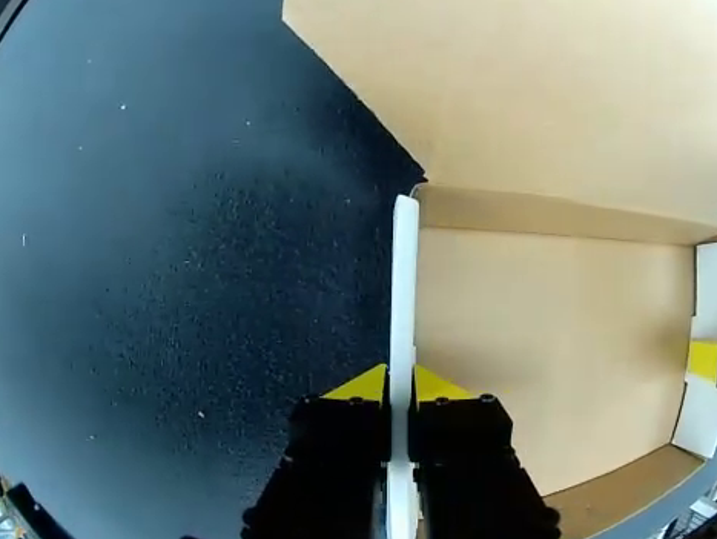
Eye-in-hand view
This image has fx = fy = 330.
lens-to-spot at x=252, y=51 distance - 11.9 centimeters.
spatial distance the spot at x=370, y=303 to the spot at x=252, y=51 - 12.4 centimeters.
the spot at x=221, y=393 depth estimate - 11.5 centimeters.
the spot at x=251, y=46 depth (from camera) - 11.9 centimeters.
